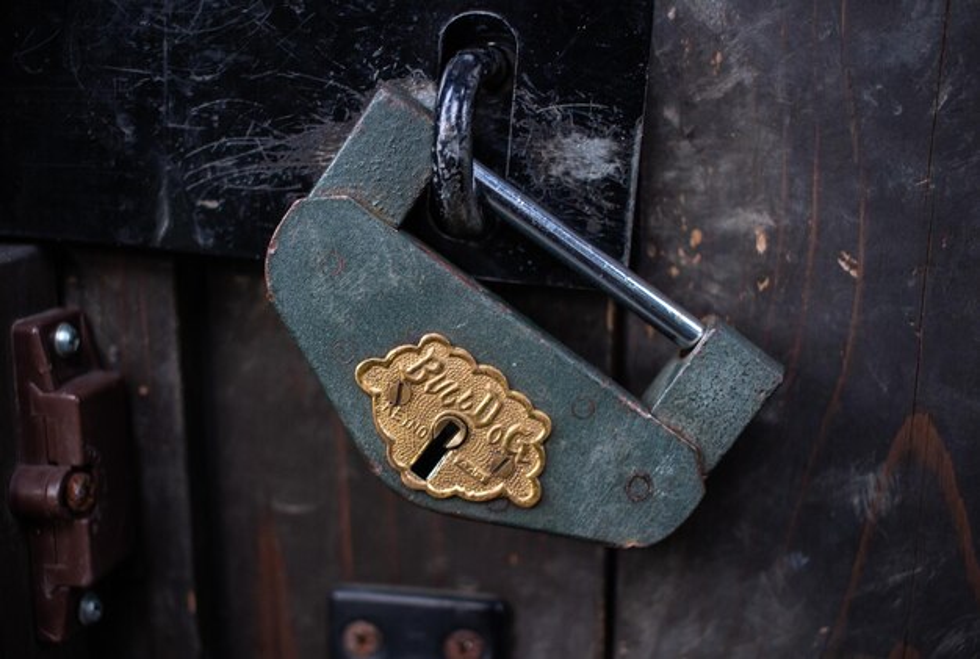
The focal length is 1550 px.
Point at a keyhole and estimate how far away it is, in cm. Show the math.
Location: (439, 445)
Opposite edges: (417, 475), (459, 420)
Size in pixels = √((459 - 417)² + (475 - 420)²) = 69 px
Actual size ≈ 1.3 cm
Distance = focal length × actual size / size in pixels = 1550 × 1.3 / 69 = 29.2 cm
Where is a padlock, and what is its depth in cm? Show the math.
Location: (492, 360)
Opposite edges: (290, 215), (698, 496)
Size in pixels = √((698 - 290)² + (496 - 215)²) = 495 px
Actual size ≈ 9.2 cm
Distance = focal length × actual size / size in pixels = 1550 × 9.2 / 495 = 28.8 cm
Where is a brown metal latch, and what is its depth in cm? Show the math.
Location: (69, 468)
Opposite edges: (60, 309), (75, 628)
Size in pixels = √((75 - 60)² + (628 - 309)²) = 319 px
Actual size ≈ 6.8 cm
Distance = focal length × actual size / size in pixels = 1550 × 6.8 / 319 = 33.0 cm
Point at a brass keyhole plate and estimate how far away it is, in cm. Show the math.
Location: (454, 423)
Opposite edges: (368, 359), (540, 487)
Size in pixels = √((540 - 368)² + (487 - 359)²) = 214 px
Actual size ≈ 4.0 cm
Distance = focal length × actual size / size in pixels = 1550 × 4.0 / 214 = 29.0 cm
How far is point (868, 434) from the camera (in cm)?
31.2
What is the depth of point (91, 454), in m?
0.33
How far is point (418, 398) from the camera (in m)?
0.29
